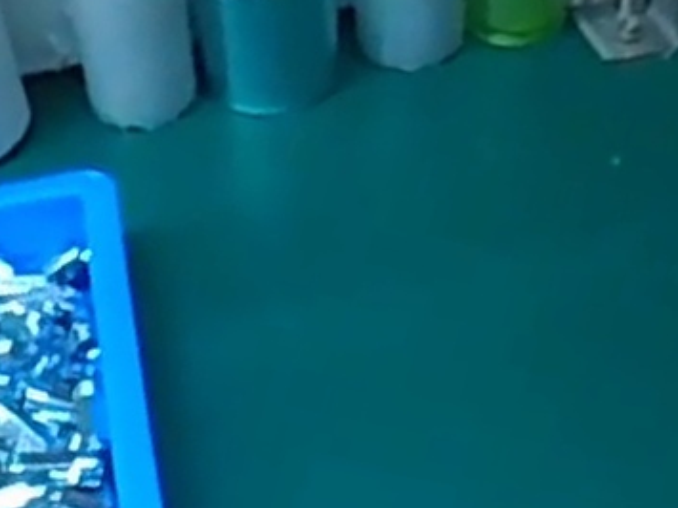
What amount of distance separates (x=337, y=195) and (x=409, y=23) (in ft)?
0.263

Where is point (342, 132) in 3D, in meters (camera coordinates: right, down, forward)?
(0.002, -0.053, 0.649)

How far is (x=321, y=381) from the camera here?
1.936 feet

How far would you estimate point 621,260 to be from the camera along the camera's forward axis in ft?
1.934

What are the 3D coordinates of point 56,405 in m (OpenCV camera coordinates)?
(-0.093, 0.050, 0.485)

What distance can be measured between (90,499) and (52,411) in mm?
44

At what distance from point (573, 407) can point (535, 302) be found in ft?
0.157

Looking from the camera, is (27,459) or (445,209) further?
(445,209)

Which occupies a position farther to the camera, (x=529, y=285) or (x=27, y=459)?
(x=529, y=285)

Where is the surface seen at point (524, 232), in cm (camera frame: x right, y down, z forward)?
(7.6, -0.9, 61.1)

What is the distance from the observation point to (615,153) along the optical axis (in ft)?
1.984

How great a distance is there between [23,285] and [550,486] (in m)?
0.208

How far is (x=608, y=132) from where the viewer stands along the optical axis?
0.615m

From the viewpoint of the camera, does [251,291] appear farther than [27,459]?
Yes

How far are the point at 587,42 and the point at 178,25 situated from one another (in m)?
0.181

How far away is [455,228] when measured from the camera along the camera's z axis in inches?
24.58

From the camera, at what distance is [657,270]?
0.581m

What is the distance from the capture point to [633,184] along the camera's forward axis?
1.955 ft

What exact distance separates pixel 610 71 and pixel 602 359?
0.133m

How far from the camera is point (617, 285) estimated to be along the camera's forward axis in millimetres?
587

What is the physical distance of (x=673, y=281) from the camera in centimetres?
57.7
